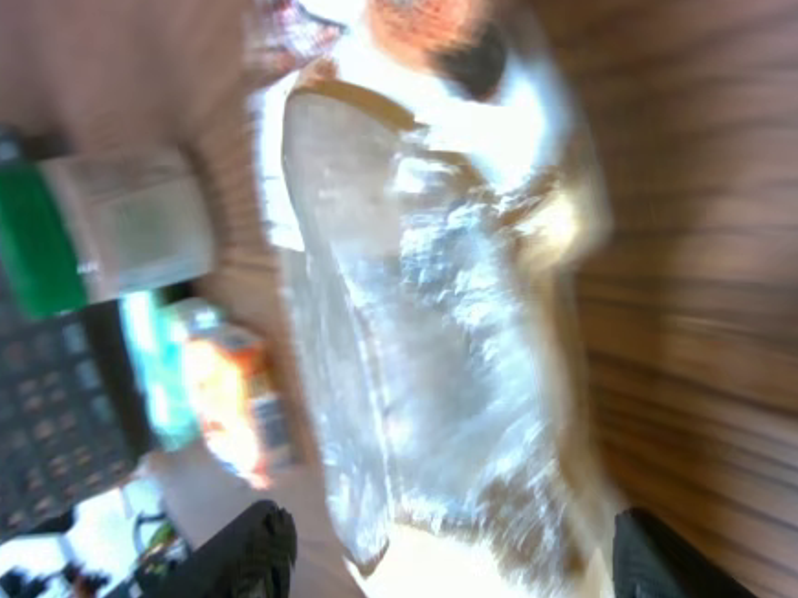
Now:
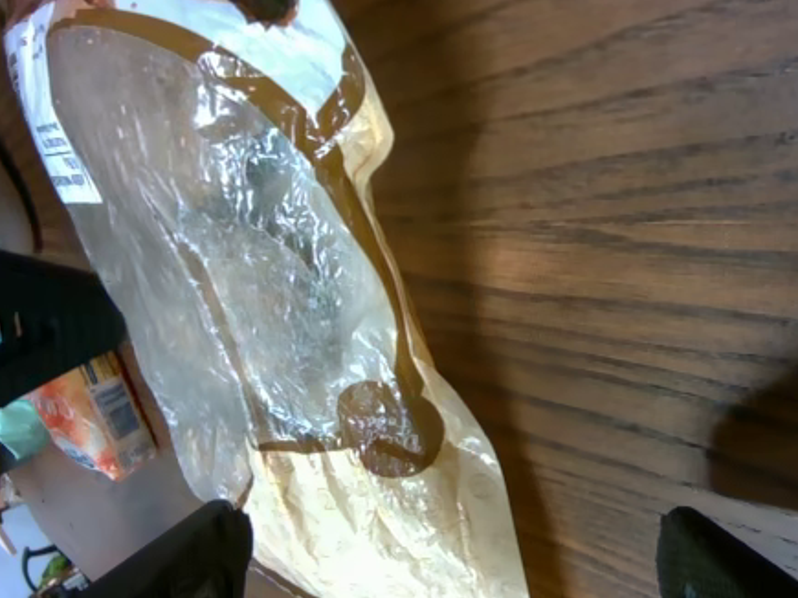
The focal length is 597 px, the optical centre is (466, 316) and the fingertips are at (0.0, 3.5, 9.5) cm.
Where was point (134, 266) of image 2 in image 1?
[320, 315]
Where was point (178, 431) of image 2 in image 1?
[334, 472]
